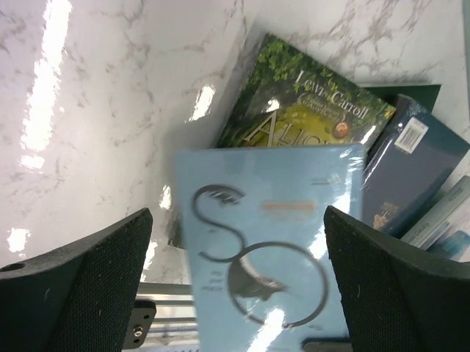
Question: Estimate how far the cover at column 294, row 102 sits to the left or right of the gripper tips. (Unit: cm)
Answer: Right 5.0 cm

Question: How far from the tips of my gripper is the pale mint book at column 253, row 203, in cm?
Answer: 7.2 cm

Question: Distance between end-effector fingertips and the navy book at column 416, row 152, in cm?
Answer: 26.4 cm

Question: What forward distance along the gripper's axis separates the fingertips from the cover at column 294, row 102, in cm?
Answer: 12.9 cm

